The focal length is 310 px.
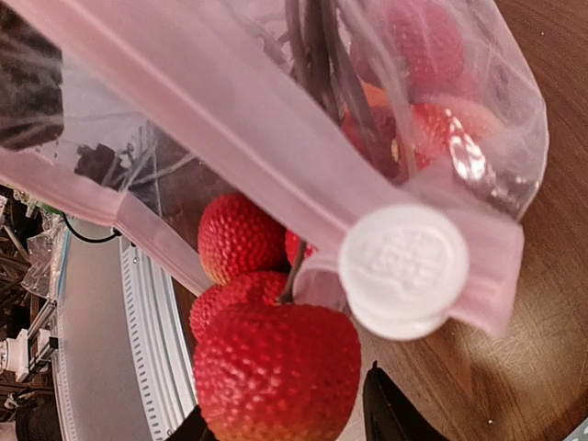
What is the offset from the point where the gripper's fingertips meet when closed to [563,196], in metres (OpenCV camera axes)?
(0.220, -0.073, 0.103)

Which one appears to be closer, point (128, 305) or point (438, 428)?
point (438, 428)

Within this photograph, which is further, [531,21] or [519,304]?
[531,21]

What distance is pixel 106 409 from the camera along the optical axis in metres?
0.401

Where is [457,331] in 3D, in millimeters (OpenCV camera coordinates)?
(125, 89, 213)

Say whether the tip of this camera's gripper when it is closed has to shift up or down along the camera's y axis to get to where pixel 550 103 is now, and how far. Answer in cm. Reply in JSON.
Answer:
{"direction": "up", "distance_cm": 16.6}

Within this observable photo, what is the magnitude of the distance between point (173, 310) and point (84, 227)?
0.453 meters

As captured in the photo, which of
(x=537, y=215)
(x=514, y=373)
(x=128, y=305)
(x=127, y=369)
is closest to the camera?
(x=514, y=373)

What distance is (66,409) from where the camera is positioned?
1.574 ft

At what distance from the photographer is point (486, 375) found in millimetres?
189

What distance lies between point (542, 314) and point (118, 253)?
609 mm

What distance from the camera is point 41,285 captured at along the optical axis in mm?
657

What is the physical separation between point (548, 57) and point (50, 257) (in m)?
1.145

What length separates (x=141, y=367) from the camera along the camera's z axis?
1.250 feet

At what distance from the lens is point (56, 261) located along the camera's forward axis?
2.231 ft

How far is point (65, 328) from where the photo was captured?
56.4 centimetres

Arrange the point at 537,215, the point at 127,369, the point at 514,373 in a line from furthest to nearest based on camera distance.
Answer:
the point at 127,369
the point at 537,215
the point at 514,373

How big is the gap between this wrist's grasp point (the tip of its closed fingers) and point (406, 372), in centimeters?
17.1

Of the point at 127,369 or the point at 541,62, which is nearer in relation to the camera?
the point at 541,62

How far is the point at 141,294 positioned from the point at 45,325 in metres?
0.544

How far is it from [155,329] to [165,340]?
0.099ft

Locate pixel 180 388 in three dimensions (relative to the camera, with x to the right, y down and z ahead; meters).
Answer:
(-0.148, 0.213, 0.333)

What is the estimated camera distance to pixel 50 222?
0.817m

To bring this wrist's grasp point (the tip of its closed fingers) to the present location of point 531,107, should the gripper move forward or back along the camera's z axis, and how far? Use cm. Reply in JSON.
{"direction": "forward", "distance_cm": 13.5}

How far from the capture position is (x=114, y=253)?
516 millimetres

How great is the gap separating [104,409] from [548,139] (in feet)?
2.382

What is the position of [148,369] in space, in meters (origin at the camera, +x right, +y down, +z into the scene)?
(-0.213, 0.214, 0.372)
